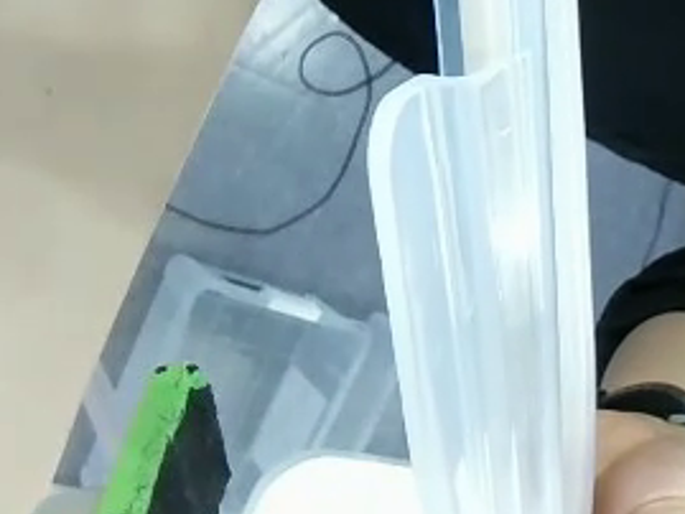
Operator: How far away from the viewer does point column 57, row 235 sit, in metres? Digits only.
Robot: 0.553
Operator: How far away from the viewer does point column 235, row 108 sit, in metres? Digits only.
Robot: 1.535
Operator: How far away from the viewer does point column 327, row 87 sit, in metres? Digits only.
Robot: 1.591
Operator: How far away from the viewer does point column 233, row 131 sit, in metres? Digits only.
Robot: 1.550
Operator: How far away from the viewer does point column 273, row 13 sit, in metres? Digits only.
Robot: 1.499
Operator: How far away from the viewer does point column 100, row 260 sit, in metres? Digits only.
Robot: 0.573
